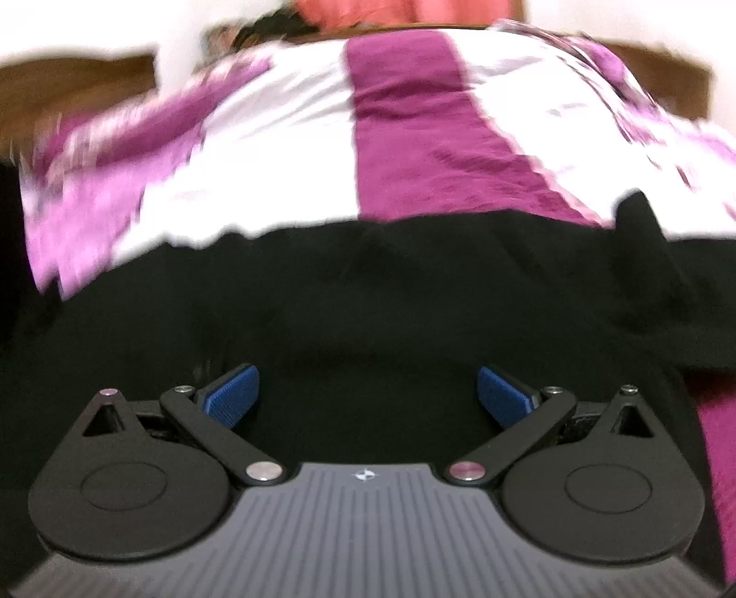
Estimate the extra distance from the camera to the purple-and-white bedspread at column 285, row 138 compared with the point at column 413, row 416. Report lengths in centimeters. Write numbers in words.
thirty-three centimetres
which is deeper the point at column 303, row 436 or the point at column 543, row 63
the point at column 543, row 63
How far back from the lens is the point at column 388, row 439? Report lengths in centimeters. Write numbers in words.
thirteen centimetres
The point at column 428, row 32: more than 28 centimetres from the lens or not?
yes
How far away does the point at column 559, row 22 sit from the point where this was shot? Report lengths in centimeters. Write numbers in words.
one hundred seventy-two centimetres
Camera distance of the point at column 328, row 223? Report lengths in centimeters. Write numbers in words.
twenty-five centimetres
